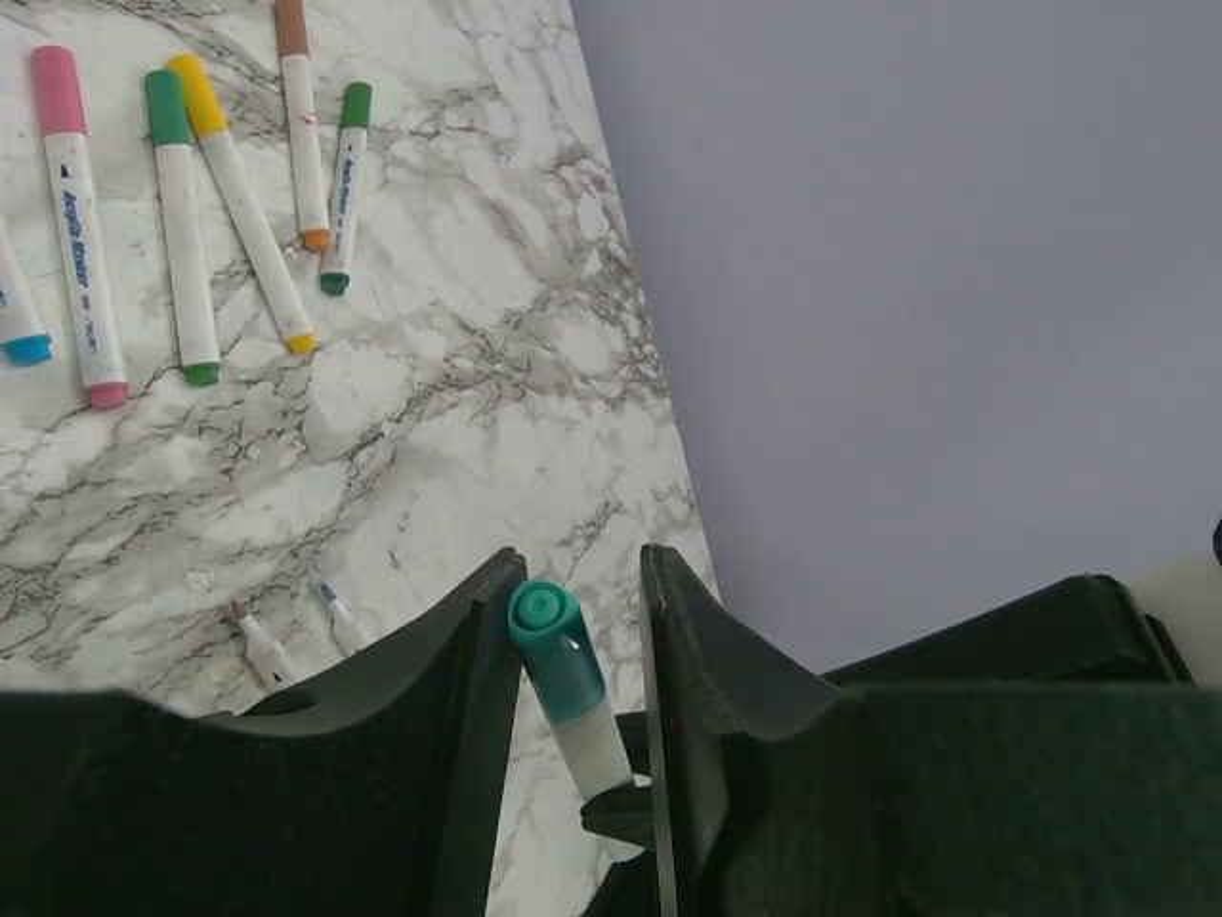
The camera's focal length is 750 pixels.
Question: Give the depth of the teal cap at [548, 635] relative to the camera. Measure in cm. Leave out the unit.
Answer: 12.3

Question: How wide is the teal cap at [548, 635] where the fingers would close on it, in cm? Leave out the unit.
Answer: 1.2

